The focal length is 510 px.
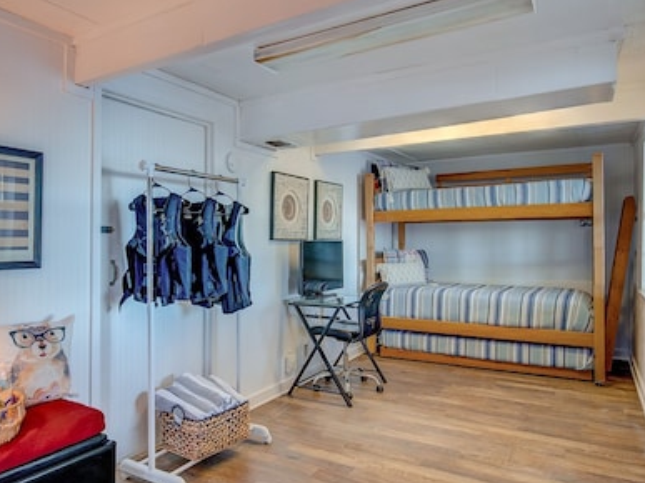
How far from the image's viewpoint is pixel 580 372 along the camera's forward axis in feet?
16.0

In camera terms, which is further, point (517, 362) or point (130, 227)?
point (517, 362)

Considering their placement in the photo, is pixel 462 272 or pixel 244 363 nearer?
pixel 244 363

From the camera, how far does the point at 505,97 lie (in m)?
2.77

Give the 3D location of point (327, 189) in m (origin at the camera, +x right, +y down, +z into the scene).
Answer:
(0.03, -0.50, 4.85)

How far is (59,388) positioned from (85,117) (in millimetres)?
1327

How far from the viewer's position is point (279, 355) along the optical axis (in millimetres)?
4150

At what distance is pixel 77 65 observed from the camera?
2.38 meters

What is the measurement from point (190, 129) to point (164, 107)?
0.95ft

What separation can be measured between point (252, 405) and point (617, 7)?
3209mm

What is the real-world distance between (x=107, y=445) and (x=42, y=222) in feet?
3.40

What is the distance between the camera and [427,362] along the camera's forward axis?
5367 millimetres

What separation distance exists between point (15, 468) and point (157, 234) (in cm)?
132

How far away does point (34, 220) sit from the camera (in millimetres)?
2148

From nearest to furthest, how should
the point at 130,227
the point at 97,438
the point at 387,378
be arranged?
the point at 97,438 → the point at 130,227 → the point at 387,378

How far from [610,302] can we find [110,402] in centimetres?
446

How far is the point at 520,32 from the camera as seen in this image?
8.39 ft

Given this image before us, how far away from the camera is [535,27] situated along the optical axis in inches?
99.0

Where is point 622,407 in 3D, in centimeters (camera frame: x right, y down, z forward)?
(219, 123, 408)

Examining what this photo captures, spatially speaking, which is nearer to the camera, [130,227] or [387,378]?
[130,227]

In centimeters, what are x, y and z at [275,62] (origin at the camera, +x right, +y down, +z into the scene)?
(-26, -96, 269)

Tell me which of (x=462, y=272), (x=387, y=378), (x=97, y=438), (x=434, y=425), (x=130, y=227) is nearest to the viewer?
(x=97, y=438)

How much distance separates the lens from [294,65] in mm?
2773
